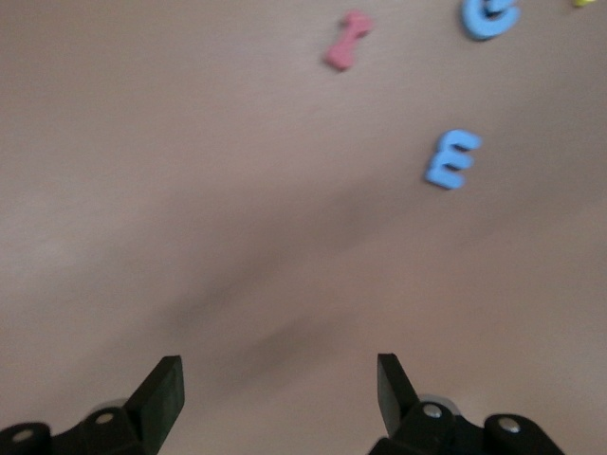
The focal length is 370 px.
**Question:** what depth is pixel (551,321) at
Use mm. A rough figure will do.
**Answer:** 284

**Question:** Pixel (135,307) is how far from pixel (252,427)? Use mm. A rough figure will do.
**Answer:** 132

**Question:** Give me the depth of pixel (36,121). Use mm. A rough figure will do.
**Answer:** 232

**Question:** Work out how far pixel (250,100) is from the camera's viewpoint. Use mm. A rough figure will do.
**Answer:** 237

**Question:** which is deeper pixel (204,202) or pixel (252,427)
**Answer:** pixel (252,427)

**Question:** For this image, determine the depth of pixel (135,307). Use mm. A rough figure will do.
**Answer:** 262

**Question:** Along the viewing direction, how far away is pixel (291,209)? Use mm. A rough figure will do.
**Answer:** 253

